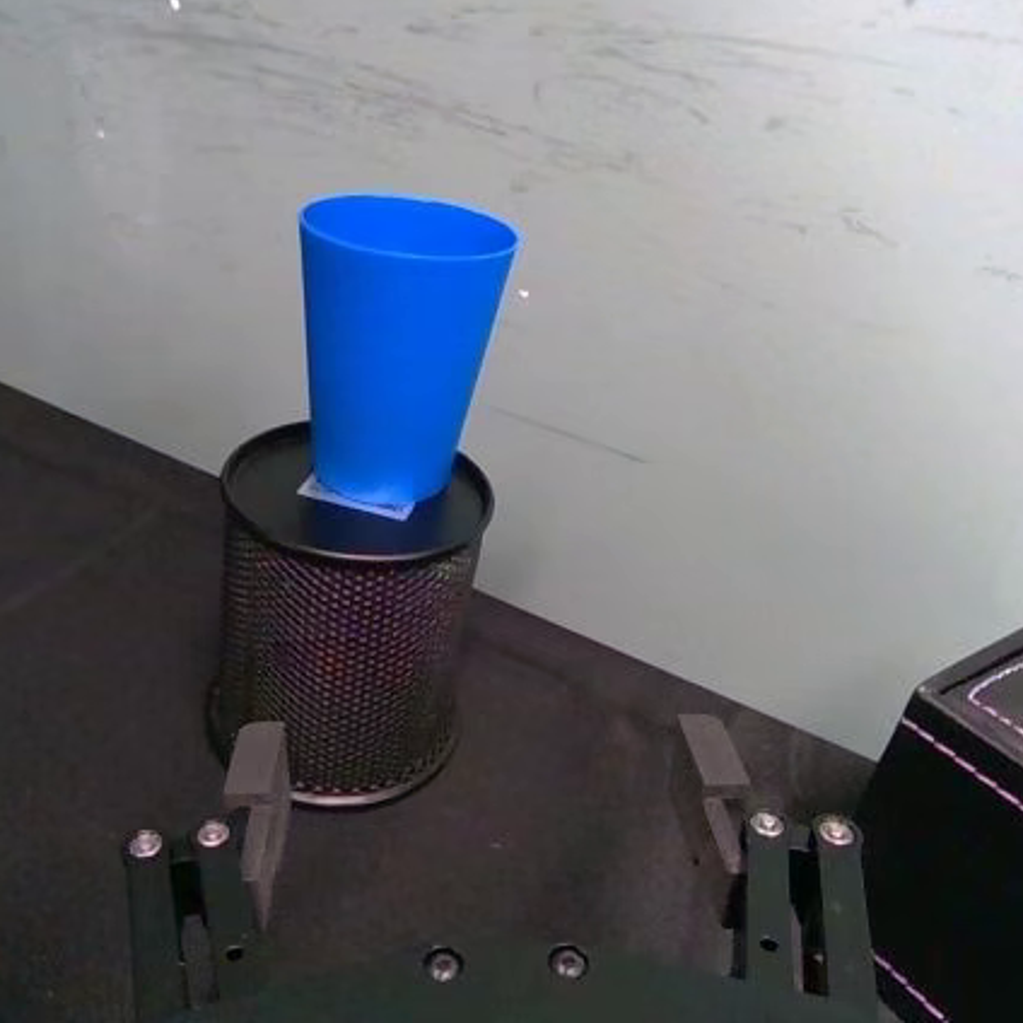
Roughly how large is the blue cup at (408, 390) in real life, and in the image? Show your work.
Real span ≈ 9.6 cm
Edge pixels: (408, 199), (408, 503)
Span in pixels = 503 − 199 = 304 px
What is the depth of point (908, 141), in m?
0.492
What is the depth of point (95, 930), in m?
0.258
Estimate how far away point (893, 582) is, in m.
0.582
